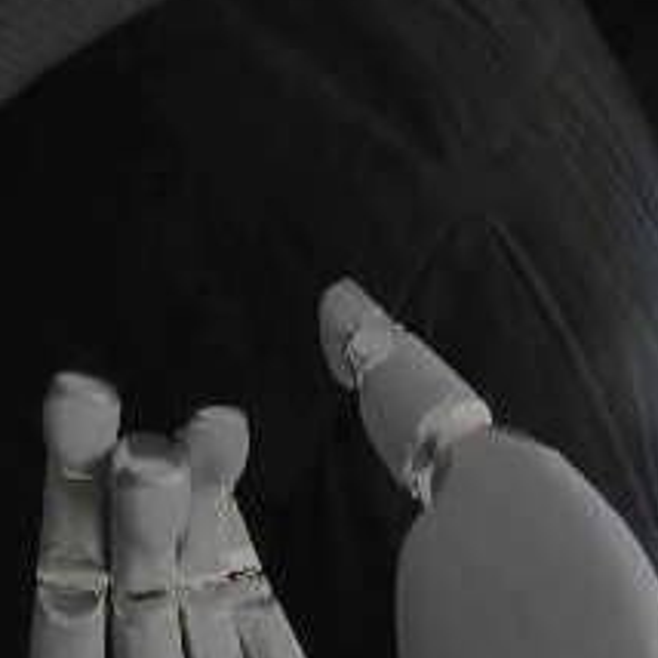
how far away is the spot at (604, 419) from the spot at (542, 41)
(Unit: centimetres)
129.2
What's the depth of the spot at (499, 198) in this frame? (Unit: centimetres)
105.3
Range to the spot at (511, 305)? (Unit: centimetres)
96.7
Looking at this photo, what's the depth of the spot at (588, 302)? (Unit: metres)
1.180
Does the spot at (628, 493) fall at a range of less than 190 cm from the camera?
Yes.
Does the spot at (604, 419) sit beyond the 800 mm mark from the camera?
Yes.
